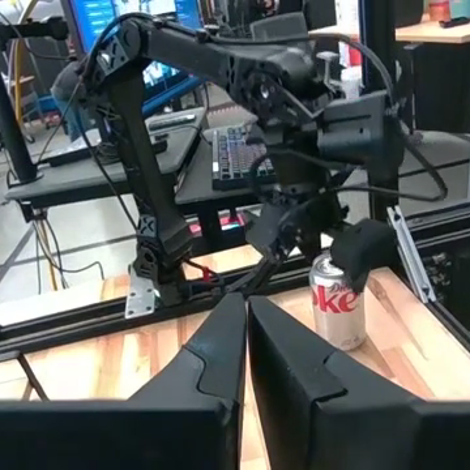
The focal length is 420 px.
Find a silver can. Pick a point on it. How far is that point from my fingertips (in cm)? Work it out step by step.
Where the fingertips would meet: at (246, 312), depth ≈ 11.0 cm
Silver can: at (336, 300), depth ≈ 52.0 cm
Ahead = object depth - fingertip depth = 52.0 - 11.0 = 41.0 cm
Right of the fingertips ≈ 14.8 cm
Down from the fingertips ≈ 5.7 cm
Straight-line distance = √(ahead² + right² + down²) = √(41.0² + 14.8² + 5.7²) = 44.0 cm
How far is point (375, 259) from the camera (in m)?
0.425
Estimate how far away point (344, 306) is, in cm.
52.2
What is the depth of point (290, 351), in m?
0.073
